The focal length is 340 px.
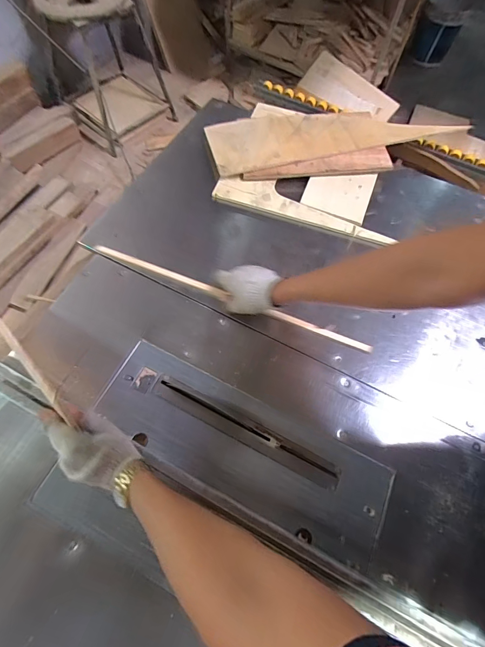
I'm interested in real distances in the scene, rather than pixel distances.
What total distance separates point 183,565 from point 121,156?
181.3 centimetres

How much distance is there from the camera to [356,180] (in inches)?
30.07

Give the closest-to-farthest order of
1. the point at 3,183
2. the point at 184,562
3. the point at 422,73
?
the point at 184,562
the point at 3,183
the point at 422,73

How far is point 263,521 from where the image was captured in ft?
1.627

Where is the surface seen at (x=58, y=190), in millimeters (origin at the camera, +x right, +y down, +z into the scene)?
(-747, -544, 1342)

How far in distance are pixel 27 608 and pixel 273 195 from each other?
0.815 meters

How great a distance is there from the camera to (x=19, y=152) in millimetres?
1566

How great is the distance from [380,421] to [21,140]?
1.925m

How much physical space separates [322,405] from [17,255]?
1224 millimetres

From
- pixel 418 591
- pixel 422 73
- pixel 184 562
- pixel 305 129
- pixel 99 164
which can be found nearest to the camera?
pixel 184 562

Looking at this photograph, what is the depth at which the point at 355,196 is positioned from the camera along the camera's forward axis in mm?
755

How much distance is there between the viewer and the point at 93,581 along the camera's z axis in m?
0.493

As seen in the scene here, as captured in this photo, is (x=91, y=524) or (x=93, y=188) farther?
(x=93, y=188)

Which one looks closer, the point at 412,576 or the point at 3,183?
the point at 412,576

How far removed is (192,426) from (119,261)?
1.180 feet

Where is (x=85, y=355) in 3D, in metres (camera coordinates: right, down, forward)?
(-0.284, 0.056, 0.618)

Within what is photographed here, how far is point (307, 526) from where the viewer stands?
1.725 feet

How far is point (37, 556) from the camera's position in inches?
19.69

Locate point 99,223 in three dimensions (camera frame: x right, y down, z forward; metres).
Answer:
(-0.302, -0.213, 0.705)

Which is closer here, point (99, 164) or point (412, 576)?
point (412, 576)

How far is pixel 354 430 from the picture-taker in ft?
1.906

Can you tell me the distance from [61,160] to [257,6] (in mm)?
1270

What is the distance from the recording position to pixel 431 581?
19.69 inches
